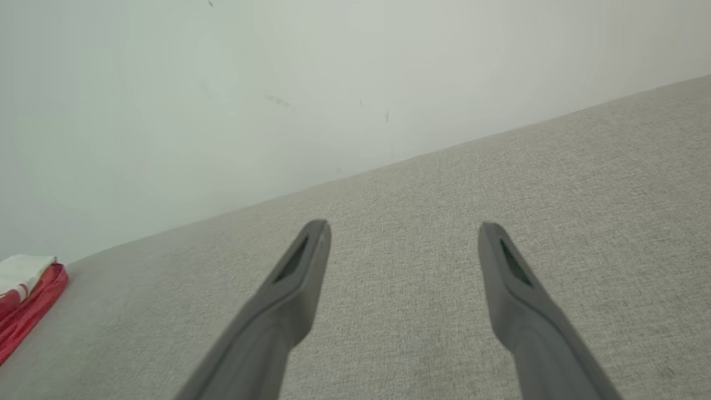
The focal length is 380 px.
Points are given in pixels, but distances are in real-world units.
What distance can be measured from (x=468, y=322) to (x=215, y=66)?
56.2 cm

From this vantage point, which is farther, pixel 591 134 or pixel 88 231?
pixel 88 231

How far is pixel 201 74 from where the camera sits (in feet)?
2.046

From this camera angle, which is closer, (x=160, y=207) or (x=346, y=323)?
(x=346, y=323)

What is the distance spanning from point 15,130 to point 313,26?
613mm

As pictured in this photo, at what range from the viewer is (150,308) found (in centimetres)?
36.0

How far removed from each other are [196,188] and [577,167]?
66.5 centimetres

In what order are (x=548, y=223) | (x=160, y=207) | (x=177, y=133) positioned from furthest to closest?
(x=160, y=207), (x=177, y=133), (x=548, y=223)

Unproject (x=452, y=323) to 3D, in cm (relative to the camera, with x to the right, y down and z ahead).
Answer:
(5.4, 7.0, 21.3)

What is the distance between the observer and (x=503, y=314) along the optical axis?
8.1 cm

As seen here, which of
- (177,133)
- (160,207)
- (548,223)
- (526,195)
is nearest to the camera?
(548,223)

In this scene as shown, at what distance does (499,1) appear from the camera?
0.482m

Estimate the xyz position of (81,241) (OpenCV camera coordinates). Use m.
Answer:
(-0.588, 0.088, 0.895)

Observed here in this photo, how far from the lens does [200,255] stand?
41.5 cm

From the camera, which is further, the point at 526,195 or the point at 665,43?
the point at 665,43

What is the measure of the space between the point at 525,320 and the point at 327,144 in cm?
59.6

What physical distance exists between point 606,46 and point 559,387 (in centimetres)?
58.4

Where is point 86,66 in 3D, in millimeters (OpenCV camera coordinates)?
(-434, -218, 653)

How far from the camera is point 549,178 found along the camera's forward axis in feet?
0.928

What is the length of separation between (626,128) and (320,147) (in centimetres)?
46.2

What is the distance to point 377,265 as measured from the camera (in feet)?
0.913

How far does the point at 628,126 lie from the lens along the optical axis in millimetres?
307

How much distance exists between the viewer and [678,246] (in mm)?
192
